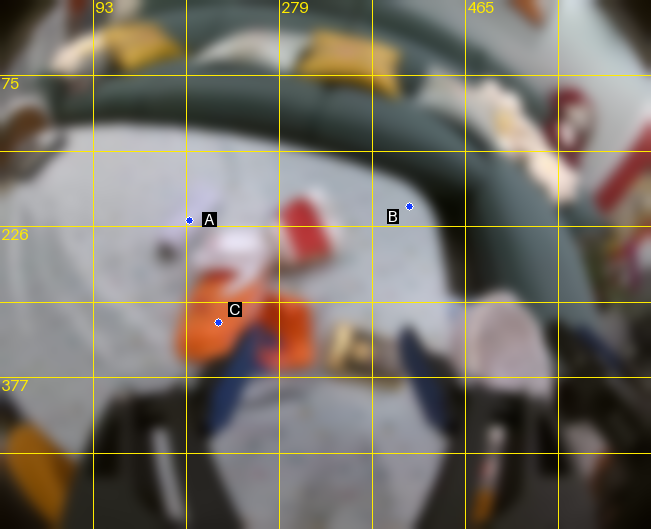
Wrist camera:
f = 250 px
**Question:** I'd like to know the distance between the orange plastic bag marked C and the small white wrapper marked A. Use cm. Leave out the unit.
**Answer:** 15.0

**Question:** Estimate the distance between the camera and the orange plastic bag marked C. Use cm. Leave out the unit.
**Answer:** 20.1

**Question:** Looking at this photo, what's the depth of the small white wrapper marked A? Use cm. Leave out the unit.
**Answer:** 27.5

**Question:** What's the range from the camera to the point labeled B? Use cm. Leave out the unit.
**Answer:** 43.1

